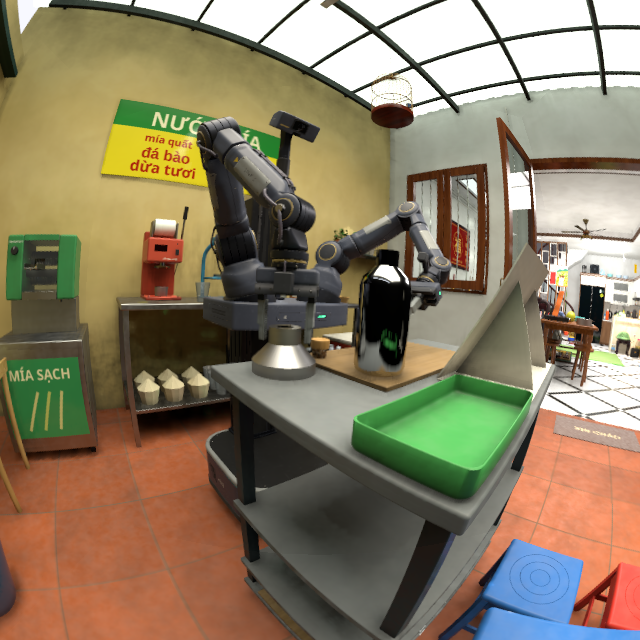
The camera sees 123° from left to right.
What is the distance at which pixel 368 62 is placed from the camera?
6.791 ft

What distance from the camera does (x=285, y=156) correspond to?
3.252ft

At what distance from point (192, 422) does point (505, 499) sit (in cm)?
175.1

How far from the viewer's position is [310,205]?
0.521 metres

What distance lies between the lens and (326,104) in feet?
8.337

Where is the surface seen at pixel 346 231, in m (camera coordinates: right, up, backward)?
(0.252, 0.842, -2.750)

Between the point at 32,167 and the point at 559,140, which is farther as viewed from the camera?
the point at 559,140

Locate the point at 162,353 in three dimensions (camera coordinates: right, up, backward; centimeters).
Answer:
(-112.3, -23.9, -191.9)

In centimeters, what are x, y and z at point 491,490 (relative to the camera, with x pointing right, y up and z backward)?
(15.8, -15.7, -21.3)

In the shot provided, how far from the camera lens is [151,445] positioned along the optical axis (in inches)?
53.89

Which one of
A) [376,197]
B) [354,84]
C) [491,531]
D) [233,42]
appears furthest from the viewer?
[376,197]

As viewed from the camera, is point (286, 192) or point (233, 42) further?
point (233, 42)

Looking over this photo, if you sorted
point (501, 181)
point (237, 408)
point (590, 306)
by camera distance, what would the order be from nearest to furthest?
point (237, 408) → point (501, 181) → point (590, 306)

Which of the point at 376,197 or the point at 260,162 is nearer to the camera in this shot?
the point at 260,162

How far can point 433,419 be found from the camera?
0.353 metres

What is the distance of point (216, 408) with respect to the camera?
199.0cm

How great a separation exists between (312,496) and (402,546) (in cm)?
25.0

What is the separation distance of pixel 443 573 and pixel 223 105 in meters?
2.848

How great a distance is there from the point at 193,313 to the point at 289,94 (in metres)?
2.182

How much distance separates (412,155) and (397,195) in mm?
538

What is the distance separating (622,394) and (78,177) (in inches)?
219.12

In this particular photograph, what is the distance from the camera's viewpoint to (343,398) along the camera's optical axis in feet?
1.417

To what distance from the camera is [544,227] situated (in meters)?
6.031
